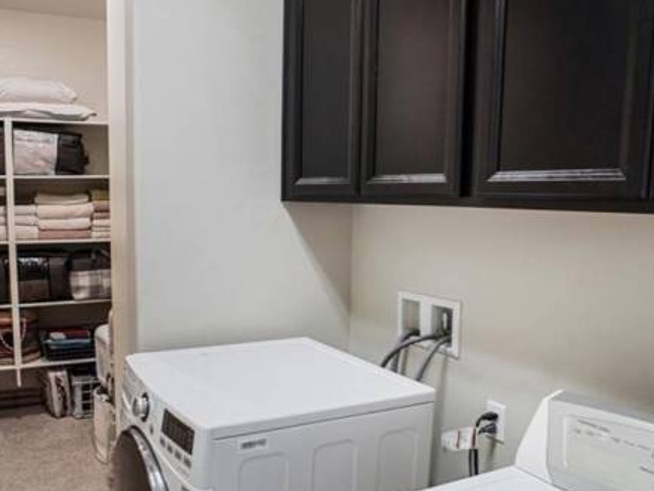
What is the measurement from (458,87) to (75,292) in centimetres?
298

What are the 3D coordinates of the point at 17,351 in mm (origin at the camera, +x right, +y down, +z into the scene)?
(-1915, 651, 3351)

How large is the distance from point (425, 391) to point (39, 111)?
2918 mm

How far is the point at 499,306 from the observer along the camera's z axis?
1.60 metres

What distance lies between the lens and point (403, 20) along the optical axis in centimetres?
146

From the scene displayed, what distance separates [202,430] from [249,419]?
11 cm

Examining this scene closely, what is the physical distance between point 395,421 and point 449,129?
700 mm

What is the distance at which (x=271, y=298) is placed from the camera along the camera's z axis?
2.05 metres

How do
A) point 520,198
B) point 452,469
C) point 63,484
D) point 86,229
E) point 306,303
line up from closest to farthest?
point 520,198 < point 452,469 < point 306,303 < point 63,484 < point 86,229

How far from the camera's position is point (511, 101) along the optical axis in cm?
120

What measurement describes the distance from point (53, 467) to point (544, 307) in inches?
102

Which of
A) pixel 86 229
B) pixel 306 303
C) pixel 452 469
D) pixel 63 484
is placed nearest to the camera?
pixel 452 469

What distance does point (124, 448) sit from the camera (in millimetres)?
1511

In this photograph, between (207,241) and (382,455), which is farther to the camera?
(207,241)

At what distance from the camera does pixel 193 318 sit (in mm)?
1896

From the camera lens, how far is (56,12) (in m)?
3.70

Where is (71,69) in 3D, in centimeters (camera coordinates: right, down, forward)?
(-174, -119, 380)

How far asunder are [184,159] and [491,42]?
39.7 inches

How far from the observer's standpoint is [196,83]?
1849 millimetres

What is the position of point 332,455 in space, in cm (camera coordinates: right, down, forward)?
(1, 49, 135)

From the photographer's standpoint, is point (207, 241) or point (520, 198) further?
point (207, 241)

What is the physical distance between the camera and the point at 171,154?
182cm
